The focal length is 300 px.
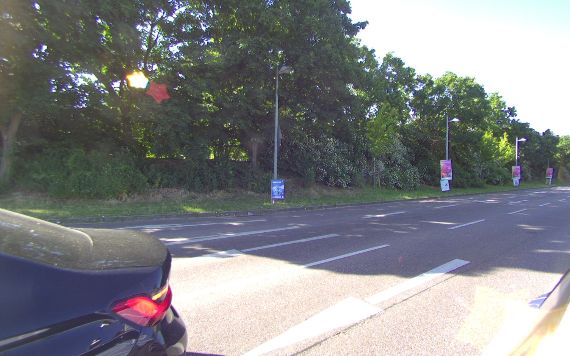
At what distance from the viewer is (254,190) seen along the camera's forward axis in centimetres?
1585

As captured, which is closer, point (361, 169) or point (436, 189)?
point (361, 169)

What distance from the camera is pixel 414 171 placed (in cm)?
2729

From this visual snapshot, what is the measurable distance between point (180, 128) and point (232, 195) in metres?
4.19

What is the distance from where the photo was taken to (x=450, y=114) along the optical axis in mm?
27781

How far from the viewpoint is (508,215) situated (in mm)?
11554

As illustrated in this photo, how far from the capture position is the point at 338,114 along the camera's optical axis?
54.8 feet

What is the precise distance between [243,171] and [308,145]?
20.5ft

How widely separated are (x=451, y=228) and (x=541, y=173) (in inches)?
2865

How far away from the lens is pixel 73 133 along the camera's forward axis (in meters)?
14.3

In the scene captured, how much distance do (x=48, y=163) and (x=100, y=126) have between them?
359cm

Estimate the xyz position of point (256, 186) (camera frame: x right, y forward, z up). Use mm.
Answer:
(-1507, 15739, -426)

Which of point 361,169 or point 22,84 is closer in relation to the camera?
point 22,84

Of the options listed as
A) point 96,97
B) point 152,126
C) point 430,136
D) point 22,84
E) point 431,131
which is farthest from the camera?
point 431,131

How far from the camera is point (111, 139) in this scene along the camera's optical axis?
551 inches

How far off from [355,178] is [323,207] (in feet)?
27.7

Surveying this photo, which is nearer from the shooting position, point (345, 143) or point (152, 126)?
point (152, 126)

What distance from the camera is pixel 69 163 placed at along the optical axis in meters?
12.0

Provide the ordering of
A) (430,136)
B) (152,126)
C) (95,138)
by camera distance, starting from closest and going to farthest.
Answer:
(152,126) → (95,138) → (430,136)

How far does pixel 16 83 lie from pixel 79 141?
4.89 meters

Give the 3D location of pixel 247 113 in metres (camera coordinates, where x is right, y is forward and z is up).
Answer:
(-1.75, 13.64, 2.87)

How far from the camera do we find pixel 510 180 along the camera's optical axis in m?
41.1

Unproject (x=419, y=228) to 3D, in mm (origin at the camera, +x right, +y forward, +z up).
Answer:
(3947, 8715, -1411)
